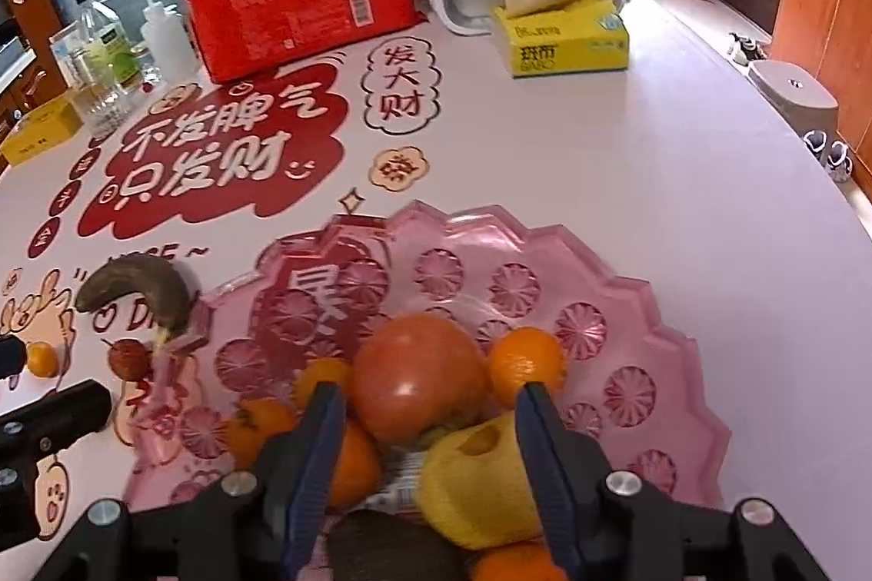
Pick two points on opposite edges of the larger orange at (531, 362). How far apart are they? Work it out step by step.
Real size ≈ 3.6 cm
Edge pixels: (490, 376), (564, 352)
Size in pixels = √((564 - 490)² + (376 - 352)²) = 78 px
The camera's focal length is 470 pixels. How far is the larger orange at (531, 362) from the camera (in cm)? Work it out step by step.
Depth = focal length × real size / size in pixels = 470 × 3.6 / 78 = 21.7 cm
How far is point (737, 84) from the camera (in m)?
0.422
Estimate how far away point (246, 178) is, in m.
0.412
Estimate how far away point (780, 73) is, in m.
0.992
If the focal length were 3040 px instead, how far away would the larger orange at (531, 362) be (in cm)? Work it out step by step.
Depth = focal length × real size / size in pixels = 3040 × 3.6 / 78 = 140.3 cm
